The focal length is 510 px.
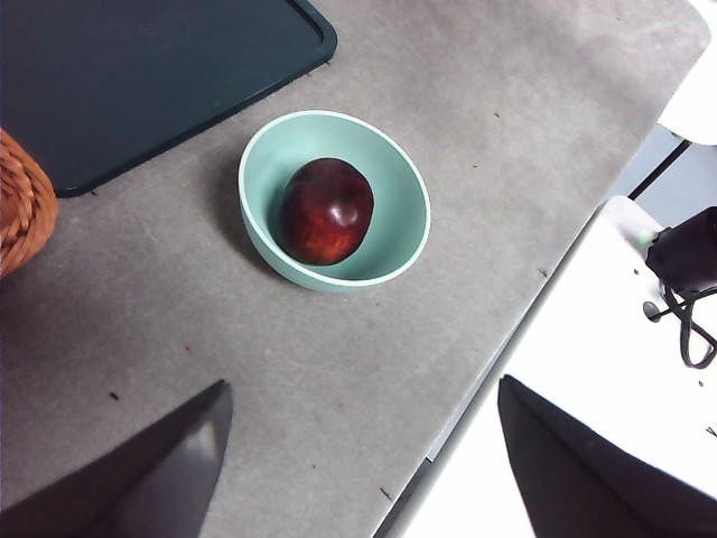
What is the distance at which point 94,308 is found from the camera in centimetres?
28.0

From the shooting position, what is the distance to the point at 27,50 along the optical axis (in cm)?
32.2

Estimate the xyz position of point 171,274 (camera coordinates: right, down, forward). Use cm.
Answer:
(-11.6, 0.3, 30.3)

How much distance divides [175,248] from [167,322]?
4.7 centimetres

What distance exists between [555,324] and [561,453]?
0.33m

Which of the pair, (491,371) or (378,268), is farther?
(491,371)

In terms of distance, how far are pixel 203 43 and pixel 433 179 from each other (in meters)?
0.20

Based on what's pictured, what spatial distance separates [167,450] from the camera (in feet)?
0.29

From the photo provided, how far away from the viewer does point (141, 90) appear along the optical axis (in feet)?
1.12

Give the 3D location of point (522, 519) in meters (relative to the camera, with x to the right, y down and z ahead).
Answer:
(0.099, 0.158, 0.324)

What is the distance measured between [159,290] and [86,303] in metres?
0.04

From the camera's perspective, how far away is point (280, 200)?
13.39 inches

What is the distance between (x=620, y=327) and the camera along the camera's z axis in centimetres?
42.5

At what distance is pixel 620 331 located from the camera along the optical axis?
16.68 inches

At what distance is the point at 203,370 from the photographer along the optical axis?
288mm

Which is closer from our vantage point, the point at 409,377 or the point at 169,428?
the point at 169,428
